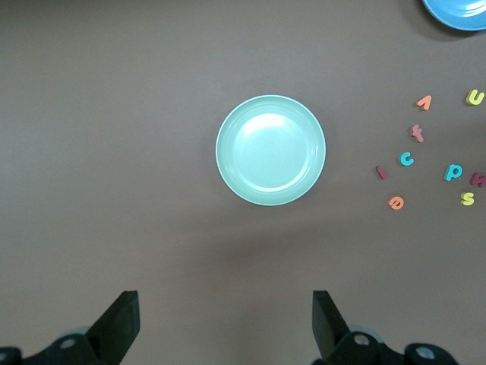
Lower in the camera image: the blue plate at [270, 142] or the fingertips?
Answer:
The fingertips.
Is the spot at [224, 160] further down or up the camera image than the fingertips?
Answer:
Up.
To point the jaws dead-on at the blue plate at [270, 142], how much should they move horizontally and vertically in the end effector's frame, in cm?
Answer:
Right: 5.6 cm / up: 10.8 cm.
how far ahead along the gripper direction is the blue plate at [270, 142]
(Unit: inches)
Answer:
15.4 in.
